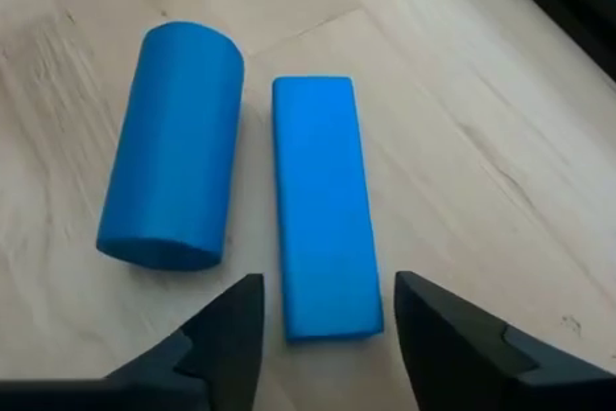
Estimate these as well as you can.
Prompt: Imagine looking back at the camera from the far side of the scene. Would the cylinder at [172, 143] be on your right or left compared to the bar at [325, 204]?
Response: right

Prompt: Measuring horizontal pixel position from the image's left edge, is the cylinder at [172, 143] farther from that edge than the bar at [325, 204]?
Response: no

